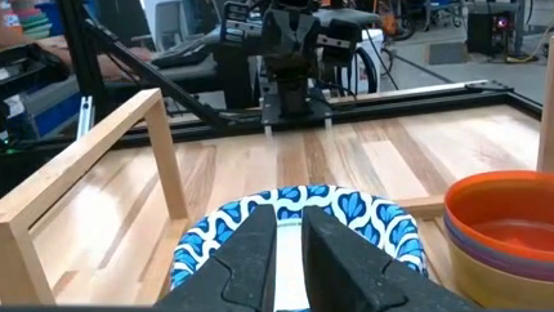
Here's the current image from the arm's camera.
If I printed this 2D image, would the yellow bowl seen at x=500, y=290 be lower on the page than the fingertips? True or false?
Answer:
true
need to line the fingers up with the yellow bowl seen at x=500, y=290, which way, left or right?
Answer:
right
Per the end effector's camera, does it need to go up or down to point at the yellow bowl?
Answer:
down
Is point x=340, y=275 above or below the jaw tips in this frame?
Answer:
below
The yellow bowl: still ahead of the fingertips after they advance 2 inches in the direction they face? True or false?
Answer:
true
